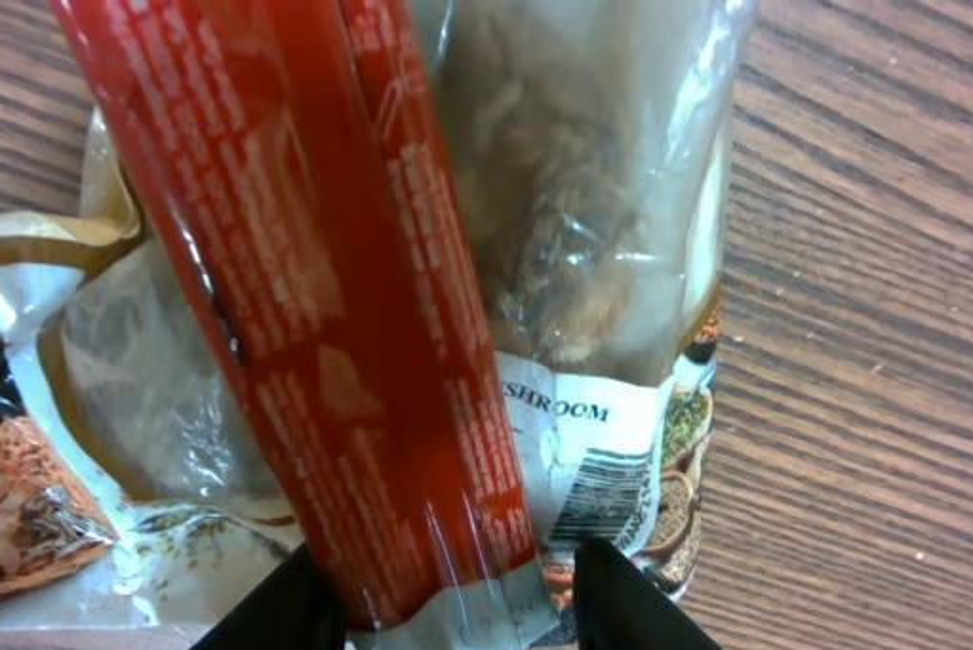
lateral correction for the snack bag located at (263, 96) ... Left
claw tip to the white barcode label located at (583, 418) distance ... 3 cm
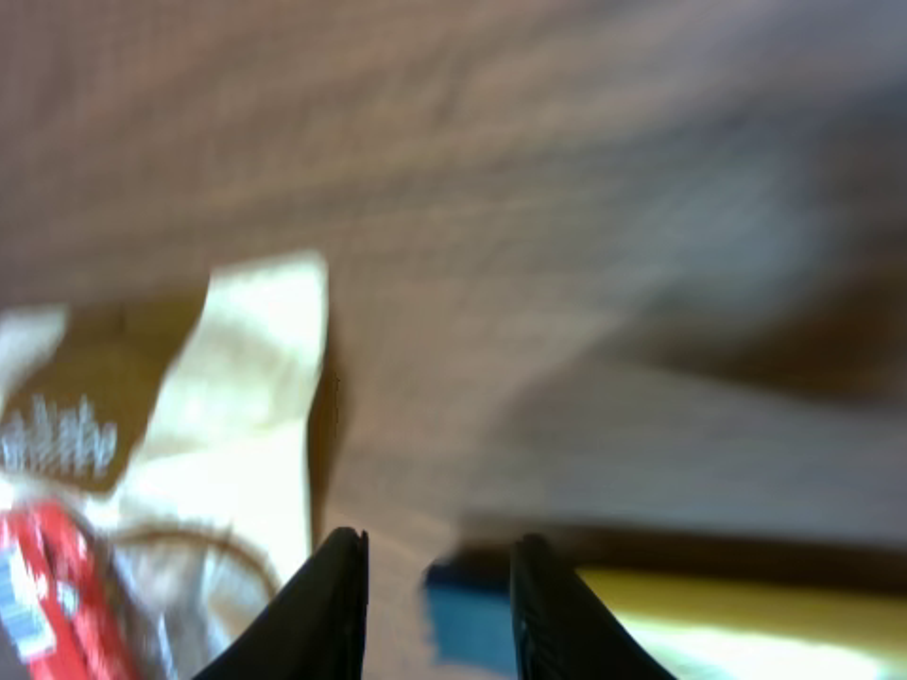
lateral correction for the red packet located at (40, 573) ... Left
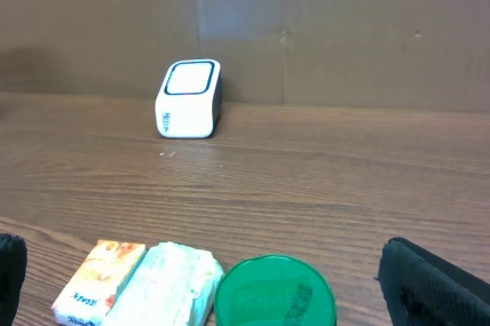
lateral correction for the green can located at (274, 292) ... Right
